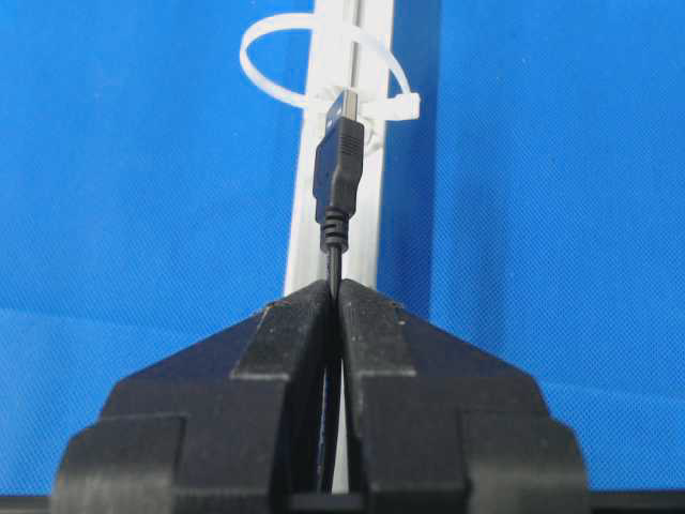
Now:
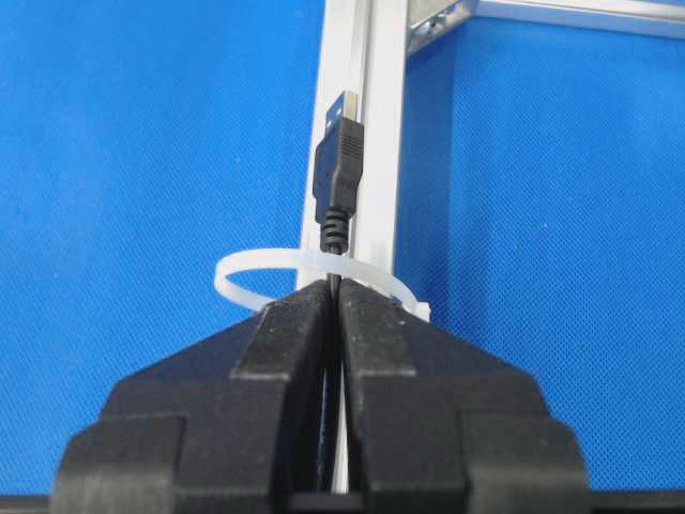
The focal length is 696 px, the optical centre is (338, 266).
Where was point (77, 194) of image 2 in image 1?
[112, 28]
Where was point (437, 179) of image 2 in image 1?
[429, 20]
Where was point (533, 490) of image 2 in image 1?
on the gripper
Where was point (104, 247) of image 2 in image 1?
[137, 72]
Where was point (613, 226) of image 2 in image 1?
[585, 61]
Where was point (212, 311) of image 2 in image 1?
[232, 125]
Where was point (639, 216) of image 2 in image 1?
[608, 53]
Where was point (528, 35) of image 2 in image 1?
out of view
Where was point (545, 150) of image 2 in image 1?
out of view
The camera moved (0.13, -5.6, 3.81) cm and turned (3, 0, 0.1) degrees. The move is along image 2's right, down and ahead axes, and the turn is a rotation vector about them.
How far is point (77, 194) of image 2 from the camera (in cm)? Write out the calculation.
Match in image 1: (112, 28)
Lens distortion: small
Without the rotation = (112, 28) rotated by (-3, 0, -0.1) degrees = (115, 68)
Disparity in y = 68 - 194 = -126 px
Pixels from centre = 68 - 266 = -198 px
Depth = (focal length * move down - pixels from centre * move ahead) / disparity = (696 * (-5.6) - (-198) * 3.81) / (-126) = (-3897.6 - (-754.38)) / (-126) = -3143.22 / (-126) = 24.9 cm
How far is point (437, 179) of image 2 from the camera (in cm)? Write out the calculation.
Match in image 1: (429, 20)
Lens distortion: small
Without the rotation = (429, 20) rotated by (-3, 0, -0.1) degrees = (427, 60)
Disparity in y = 60 - 179 = -119 px
Pixels from centre = 60 - 266 = -206 px
Depth = (focal length * move down - pixels from centre * move ahead) / disparity = (696 * (-5.6) - (-206) * 3.81) / (-119) = (-3897.6 - (-784.86)) / (-119) = -3112.74 / (-119) = 26.2 cm
